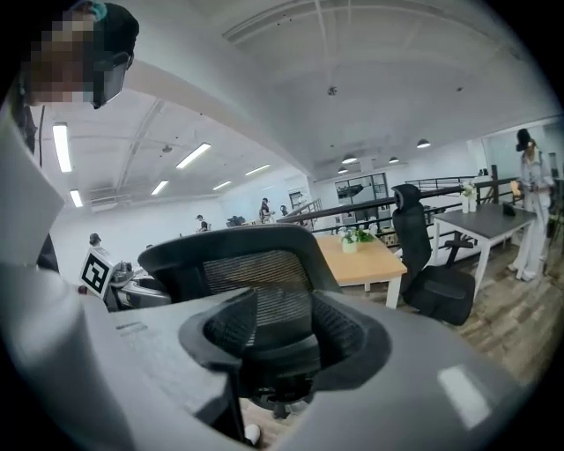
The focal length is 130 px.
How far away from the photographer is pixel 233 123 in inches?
45.52

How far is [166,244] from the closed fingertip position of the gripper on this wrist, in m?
0.13

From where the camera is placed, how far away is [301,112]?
9.128 feet

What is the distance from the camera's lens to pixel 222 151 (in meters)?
4.14

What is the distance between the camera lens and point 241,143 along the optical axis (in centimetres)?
405.8

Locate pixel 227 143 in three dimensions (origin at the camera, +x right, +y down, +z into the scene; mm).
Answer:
(-1790, -2674, 3777)

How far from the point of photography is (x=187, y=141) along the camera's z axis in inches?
115.18

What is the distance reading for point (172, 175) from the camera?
425.8cm

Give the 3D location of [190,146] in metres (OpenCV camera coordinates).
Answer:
(-2.794, -2.381, 3.234)

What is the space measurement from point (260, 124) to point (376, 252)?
184.2 centimetres

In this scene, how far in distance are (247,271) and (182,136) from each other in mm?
4370

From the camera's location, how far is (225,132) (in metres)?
3.22

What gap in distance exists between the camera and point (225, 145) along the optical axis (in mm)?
3878

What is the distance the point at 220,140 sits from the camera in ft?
11.52

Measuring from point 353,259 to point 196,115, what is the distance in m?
3.89

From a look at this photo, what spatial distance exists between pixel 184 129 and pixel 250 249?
4097mm

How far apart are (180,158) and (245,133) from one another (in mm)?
3777

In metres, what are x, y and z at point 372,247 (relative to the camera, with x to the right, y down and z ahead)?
(0.669, 0.174, 0.873)

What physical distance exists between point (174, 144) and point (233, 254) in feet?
14.92

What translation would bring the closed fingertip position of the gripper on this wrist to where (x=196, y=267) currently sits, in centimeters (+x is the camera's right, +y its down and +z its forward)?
(-9.3, -0.3, 2.9)
